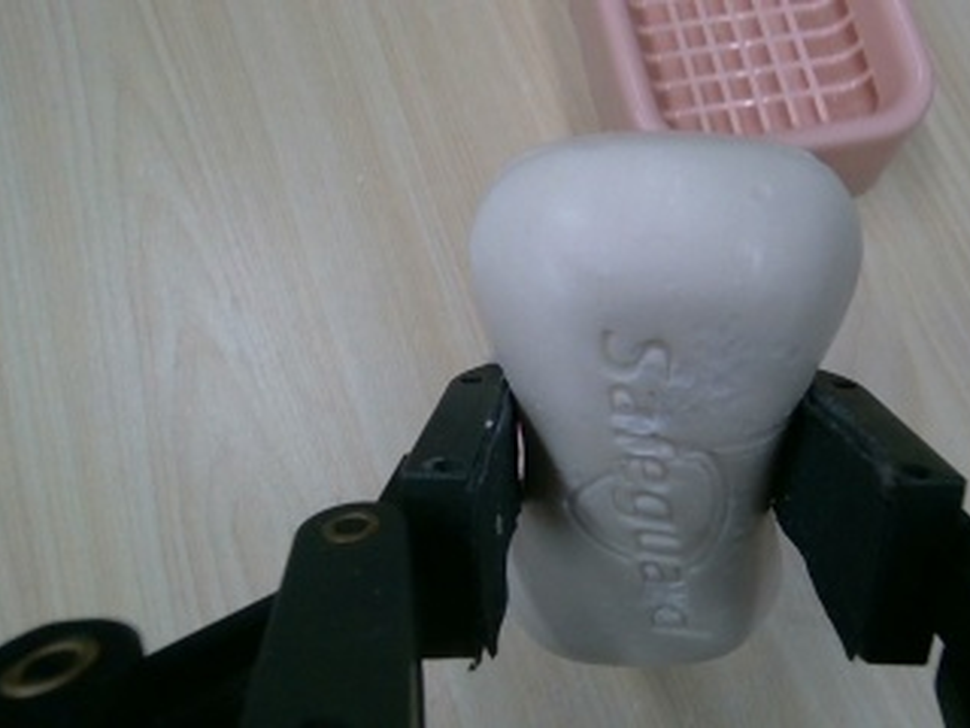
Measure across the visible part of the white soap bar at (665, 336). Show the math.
True span ≈ 6.8 cm
Endpoints: (665, 138), (665, 662)
Span in pixels = 662 - 138 = 524 px
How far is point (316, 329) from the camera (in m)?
0.186
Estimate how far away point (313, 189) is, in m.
0.196
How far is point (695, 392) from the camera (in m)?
0.078
